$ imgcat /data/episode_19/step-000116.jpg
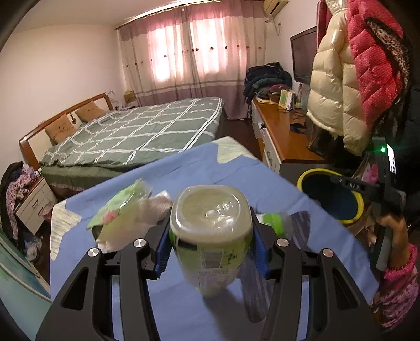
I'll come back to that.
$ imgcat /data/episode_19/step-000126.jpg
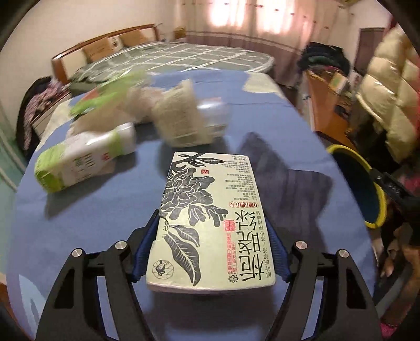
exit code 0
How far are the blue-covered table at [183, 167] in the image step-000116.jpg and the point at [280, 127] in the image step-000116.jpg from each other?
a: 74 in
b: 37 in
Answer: b
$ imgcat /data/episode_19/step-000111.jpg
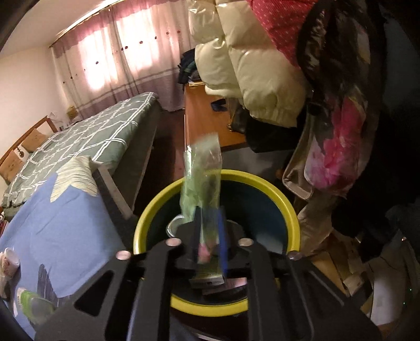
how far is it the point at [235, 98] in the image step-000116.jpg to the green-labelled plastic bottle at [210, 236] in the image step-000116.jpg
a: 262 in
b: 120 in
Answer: b
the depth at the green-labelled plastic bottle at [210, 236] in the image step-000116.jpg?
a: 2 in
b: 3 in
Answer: b
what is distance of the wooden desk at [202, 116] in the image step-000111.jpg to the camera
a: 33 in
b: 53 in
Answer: a
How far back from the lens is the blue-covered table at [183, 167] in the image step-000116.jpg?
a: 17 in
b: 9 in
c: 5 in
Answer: a
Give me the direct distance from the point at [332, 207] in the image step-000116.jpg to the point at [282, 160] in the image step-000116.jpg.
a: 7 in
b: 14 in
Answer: b
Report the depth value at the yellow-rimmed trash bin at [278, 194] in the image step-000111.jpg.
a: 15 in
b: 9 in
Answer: b
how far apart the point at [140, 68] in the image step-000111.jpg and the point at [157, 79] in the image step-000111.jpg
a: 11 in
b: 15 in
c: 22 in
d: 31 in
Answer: b
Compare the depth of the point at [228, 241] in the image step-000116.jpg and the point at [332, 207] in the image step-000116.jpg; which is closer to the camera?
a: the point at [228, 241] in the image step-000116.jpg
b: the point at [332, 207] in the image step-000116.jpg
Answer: a
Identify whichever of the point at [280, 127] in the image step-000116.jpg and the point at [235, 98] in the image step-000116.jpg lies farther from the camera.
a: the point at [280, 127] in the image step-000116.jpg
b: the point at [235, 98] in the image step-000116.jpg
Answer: b
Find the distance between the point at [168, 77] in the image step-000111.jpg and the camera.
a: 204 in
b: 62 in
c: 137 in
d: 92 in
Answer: d
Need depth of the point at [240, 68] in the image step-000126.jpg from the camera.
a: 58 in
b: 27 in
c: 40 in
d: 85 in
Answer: c
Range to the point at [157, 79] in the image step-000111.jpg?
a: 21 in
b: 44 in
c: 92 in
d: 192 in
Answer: c
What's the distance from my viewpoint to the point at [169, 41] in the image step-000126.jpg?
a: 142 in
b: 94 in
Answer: b
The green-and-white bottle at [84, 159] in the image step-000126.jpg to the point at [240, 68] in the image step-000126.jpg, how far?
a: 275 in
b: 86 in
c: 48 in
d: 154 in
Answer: c
